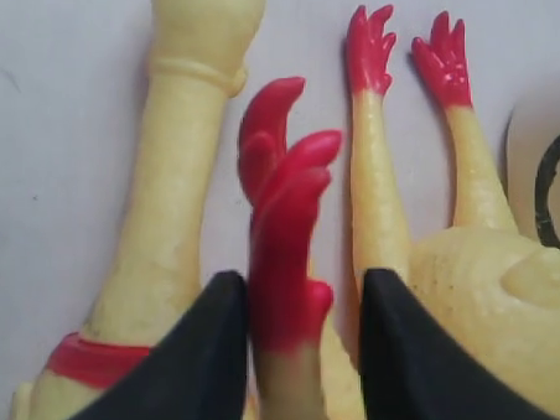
**What is the depth value of the surface at (29, 218)? (Unit: millimetres)**
Roughly 211 mm.

**Camera-to-surface at (154, 371) range? (Unit: millimetres)**
Its depth is about 85 mm.

**Please tell me the depth of the surface at (330, 140) as seen from the camera. (Unit: millimetres)**
Somewhere near 106 mm.

